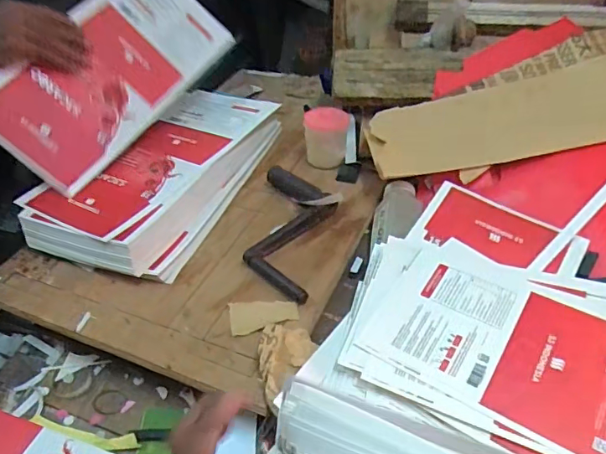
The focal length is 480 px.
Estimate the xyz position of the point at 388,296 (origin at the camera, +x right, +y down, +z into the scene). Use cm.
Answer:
(8.9, 7.5, 51.8)

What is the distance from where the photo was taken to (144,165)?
2.244 ft

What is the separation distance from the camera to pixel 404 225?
606mm

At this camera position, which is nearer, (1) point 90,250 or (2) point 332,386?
(2) point 332,386

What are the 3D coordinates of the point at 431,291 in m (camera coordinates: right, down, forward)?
(0.134, 0.070, 0.521)

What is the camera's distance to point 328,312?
0.554 meters

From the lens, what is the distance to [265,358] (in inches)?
18.04

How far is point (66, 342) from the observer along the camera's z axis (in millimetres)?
583

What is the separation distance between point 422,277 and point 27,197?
0.512 metres

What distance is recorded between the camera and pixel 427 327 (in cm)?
48.8

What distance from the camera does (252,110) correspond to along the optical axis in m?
0.810

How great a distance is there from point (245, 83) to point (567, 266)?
0.685 m

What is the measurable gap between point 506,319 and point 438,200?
7.49 inches

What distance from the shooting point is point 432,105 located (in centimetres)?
71.8

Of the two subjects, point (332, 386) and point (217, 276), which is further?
point (217, 276)

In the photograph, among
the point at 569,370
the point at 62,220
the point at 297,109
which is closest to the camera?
the point at 569,370

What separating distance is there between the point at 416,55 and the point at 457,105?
5.50 inches

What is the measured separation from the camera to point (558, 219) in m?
0.611

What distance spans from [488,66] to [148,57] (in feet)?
1.668

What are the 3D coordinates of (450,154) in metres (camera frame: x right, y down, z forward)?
(0.192, -0.093, 0.672)

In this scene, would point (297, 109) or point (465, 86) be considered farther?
point (297, 109)

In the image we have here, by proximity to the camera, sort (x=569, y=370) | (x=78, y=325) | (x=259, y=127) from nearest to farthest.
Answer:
(x=569, y=370)
(x=78, y=325)
(x=259, y=127)

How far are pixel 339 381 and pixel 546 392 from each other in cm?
18.2
